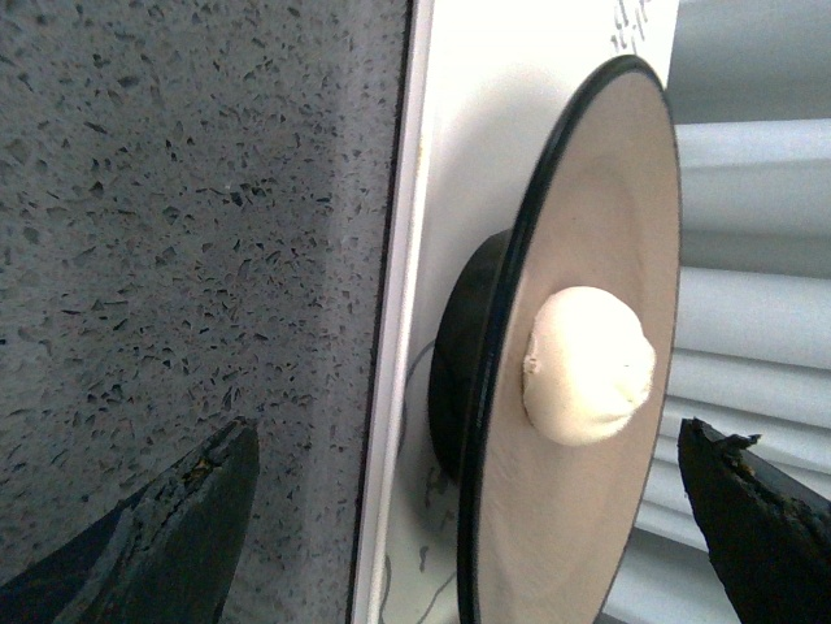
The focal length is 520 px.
What width must the gripper clear to close on the white bun? Reply in plain English.
Maybe 4.3 cm.
Where along the depth axis is the cream-white tray, counting from the camera? Reply in plain English.
About 20.4 cm from the camera.
distance the cream-white tray at (x=520, y=77) and the white bun at (x=587, y=367)
Reply in plain English.
~11.9 cm
From the camera, how far is the white bun? Reply in plain English.
Looks like 16.5 cm.
